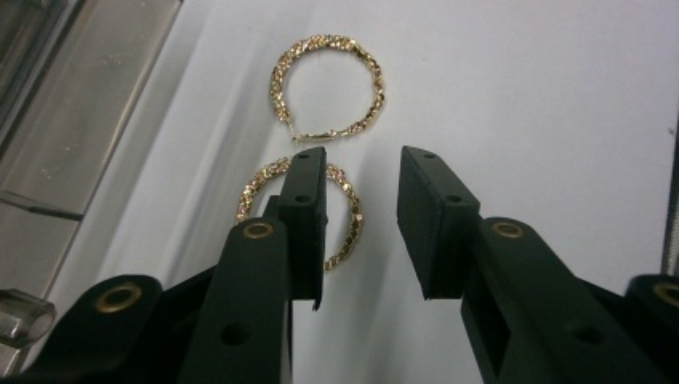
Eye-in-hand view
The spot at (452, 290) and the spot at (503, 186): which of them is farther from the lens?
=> The spot at (503, 186) is the farther one.
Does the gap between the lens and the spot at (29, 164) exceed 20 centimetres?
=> no
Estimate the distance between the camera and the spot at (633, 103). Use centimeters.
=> Roughly 13.2 centimetres from the viewpoint.
